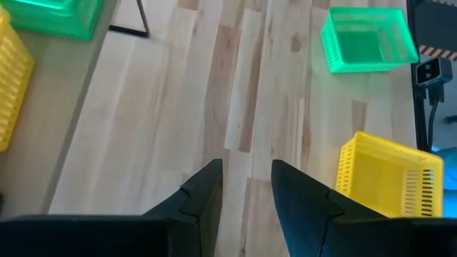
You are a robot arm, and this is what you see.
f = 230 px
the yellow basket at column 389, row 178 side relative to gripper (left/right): right
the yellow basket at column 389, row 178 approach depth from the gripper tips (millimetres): 256
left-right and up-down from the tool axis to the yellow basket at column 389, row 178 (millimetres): 271 to the right, 162 down
